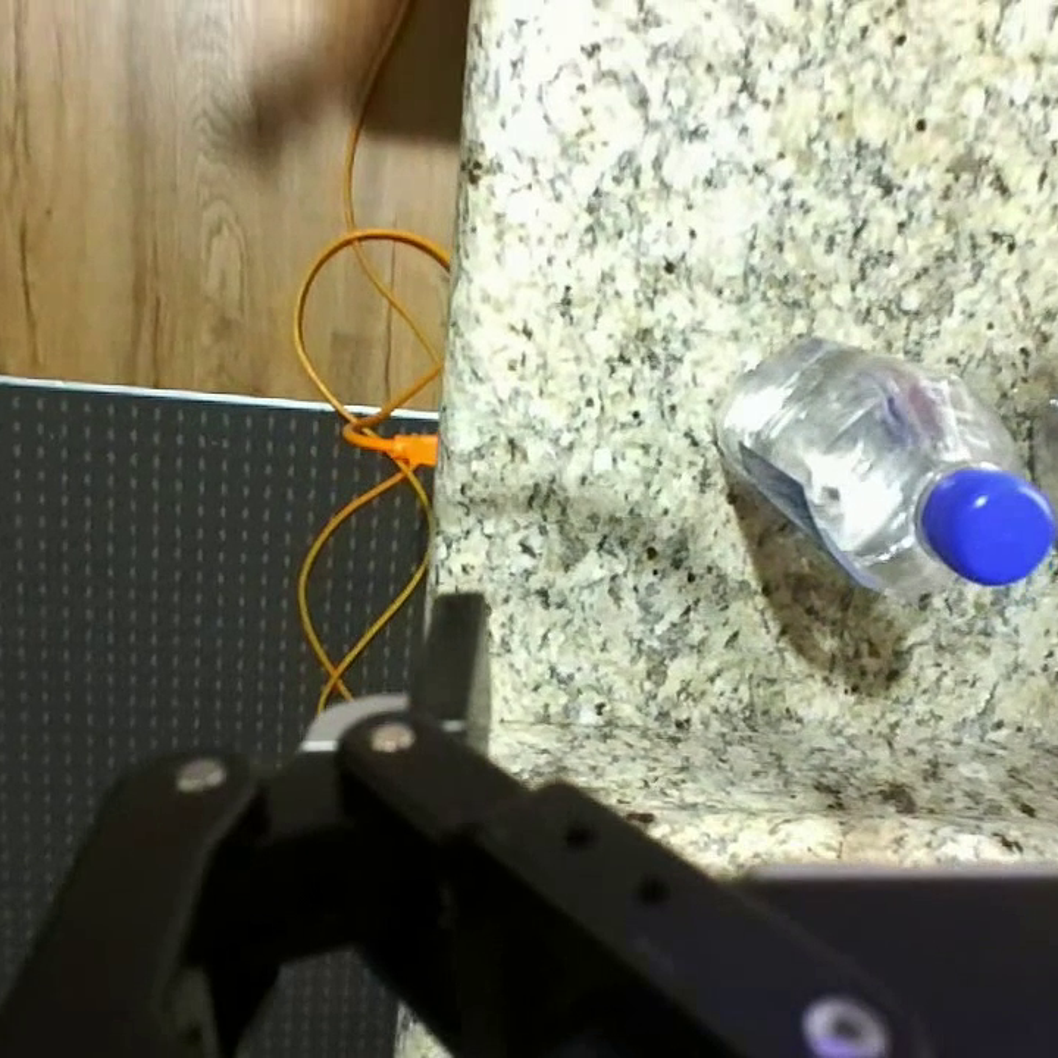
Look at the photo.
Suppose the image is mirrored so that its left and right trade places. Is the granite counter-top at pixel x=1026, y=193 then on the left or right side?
Left.
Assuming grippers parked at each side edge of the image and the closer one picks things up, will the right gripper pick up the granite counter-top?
Yes.
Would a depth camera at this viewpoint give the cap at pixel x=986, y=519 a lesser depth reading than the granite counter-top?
Yes.
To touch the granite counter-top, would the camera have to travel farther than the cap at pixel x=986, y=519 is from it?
Yes.
